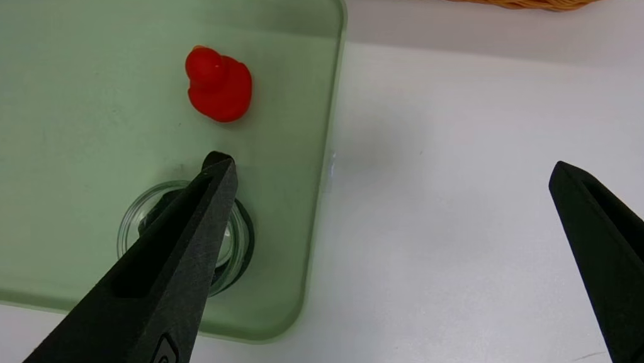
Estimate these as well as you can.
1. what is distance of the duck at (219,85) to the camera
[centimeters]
Depth: 28.7 cm.
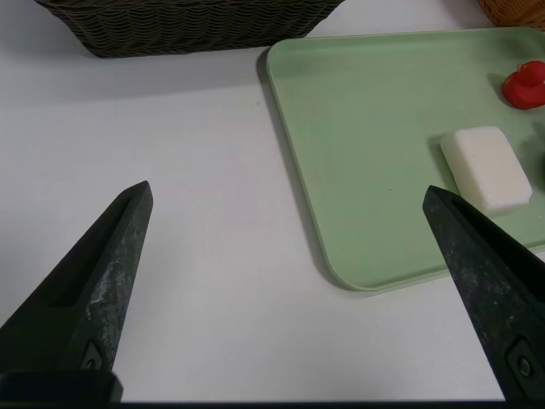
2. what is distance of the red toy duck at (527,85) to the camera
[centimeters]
Depth: 40.9 cm.
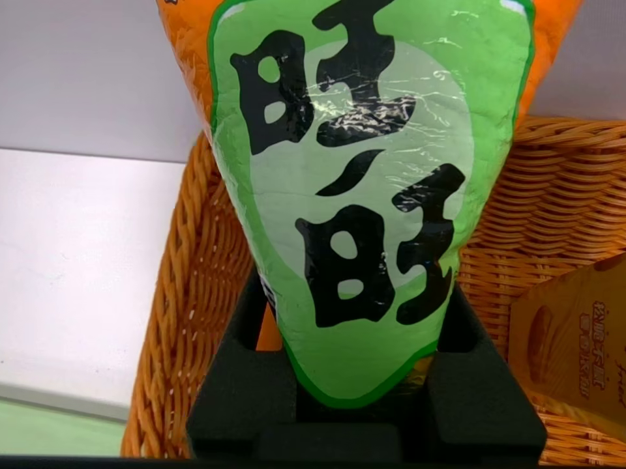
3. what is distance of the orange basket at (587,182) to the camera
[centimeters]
Depth: 19.5 cm.
